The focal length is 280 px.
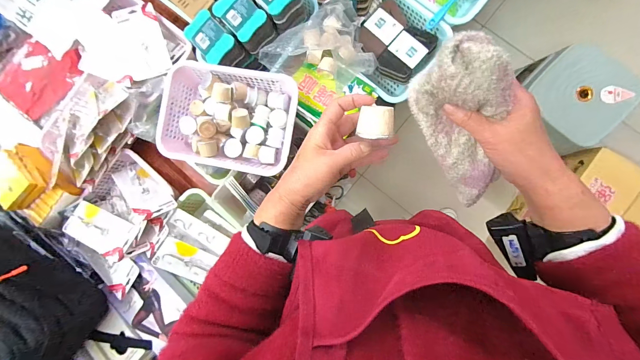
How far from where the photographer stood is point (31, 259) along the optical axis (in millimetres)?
723

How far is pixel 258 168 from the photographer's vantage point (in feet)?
2.075

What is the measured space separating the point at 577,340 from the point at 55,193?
3.395ft

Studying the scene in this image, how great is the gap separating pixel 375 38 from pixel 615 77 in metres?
0.734

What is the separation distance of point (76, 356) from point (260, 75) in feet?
2.891

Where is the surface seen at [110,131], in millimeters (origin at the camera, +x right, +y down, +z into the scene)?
(-553, -128, 752)

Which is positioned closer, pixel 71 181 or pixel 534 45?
pixel 71 181

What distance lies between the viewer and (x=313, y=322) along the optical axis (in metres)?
0.196

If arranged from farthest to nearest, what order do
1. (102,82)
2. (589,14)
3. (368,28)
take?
(589,14) → (102,82) → (368,28)

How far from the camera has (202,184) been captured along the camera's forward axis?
0.808 m

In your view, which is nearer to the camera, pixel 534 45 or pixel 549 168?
pixel 549 168

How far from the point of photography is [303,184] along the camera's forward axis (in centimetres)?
31.6

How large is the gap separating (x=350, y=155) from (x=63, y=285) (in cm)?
85.0

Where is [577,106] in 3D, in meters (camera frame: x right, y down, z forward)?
(0.807, -0.231, 0.893)

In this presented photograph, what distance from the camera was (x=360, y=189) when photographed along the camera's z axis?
124.8 cm

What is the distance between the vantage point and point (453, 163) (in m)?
0.320

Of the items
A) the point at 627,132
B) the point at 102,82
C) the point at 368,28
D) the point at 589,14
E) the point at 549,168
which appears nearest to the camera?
the point at 549,168

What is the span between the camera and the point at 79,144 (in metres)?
0.728

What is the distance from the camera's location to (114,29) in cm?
75.1

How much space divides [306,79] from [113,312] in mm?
783

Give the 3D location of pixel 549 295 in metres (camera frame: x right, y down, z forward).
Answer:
(0.178, 0.089, 0.220)

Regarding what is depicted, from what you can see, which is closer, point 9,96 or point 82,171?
point 82,171

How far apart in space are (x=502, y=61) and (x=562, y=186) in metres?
0.128
